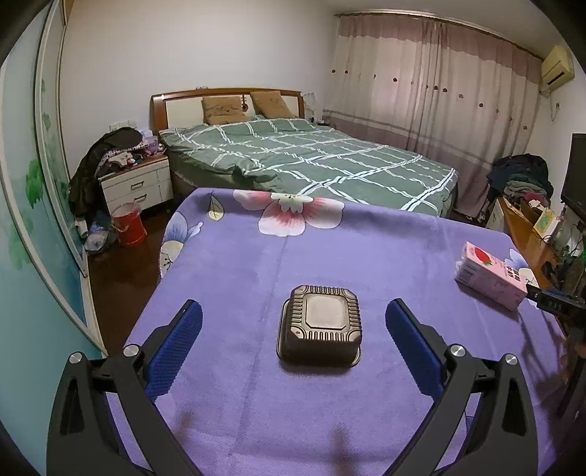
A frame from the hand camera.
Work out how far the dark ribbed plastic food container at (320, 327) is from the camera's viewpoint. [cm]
15.8 cm.
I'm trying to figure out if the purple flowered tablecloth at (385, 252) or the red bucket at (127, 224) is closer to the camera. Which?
The purple flowered tablecloth.
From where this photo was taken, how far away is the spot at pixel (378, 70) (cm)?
228.8 cm.
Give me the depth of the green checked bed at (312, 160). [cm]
125.1 cm.
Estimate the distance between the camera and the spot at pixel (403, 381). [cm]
14.3 cm.
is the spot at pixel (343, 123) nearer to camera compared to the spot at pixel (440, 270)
No.
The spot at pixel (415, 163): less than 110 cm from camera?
No.
